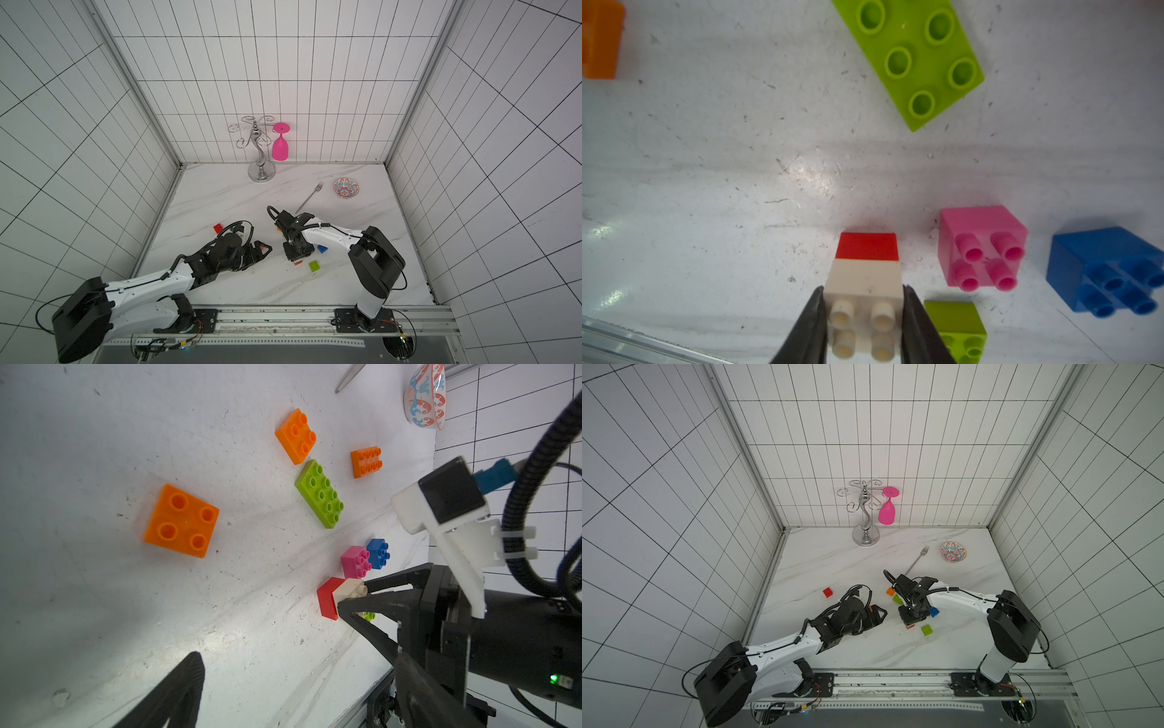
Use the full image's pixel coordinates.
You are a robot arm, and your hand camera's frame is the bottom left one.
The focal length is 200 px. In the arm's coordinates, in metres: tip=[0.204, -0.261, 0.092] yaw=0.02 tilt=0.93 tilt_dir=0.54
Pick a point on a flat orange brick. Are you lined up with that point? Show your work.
Flat orange brick: pixel (182, 521)
Spot straight below the gripper: (220, 619)
Error right in the image ≈ -0.026 m
Error up in the image ≈ 0.064 m
Image right, in the arm's axes = (cos(yaw), sin(yaw)) = (cos(0.02), sin(0.02)) = (1.000, 0.020)
Image up, in the arm's axes = (-sin(yaw), cos(yaw)) = (-0.020, 1.000)
Move = error right × image right + error up × image up = -0.026 × (1.000, 0.020) + 0.064 × (-0.020, 1.000) = (-0.027, 0.063) m
Goal = tip + move = (0.204, -0.261) + (-0.027, 0.063) = (0.177, -0.198) m
Length of the move = √((-0.027)² + 0.063²) = 0.069 m
Lined up (within 0.02 m)? 0.069 ≥ 0.02, so no
